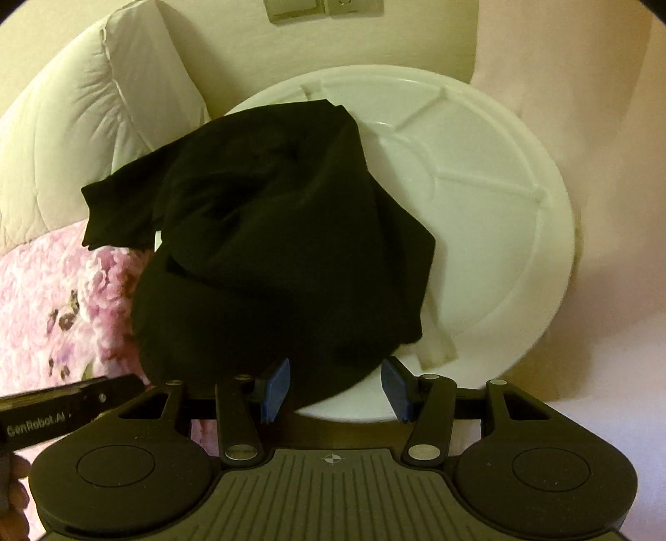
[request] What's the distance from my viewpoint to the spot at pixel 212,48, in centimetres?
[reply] Around 39.9 cm.
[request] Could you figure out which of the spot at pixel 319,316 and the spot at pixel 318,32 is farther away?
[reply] The spot at pixel 318,32.
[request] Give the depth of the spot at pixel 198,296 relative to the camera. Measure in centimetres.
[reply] Around 27.0 cm.
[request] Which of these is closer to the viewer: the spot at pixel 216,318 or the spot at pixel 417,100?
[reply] The spot at pixel 216,318.
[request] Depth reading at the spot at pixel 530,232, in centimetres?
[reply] Around 26.3 cm.
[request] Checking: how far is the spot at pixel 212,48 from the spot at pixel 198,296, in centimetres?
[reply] Around 46.4 cm.
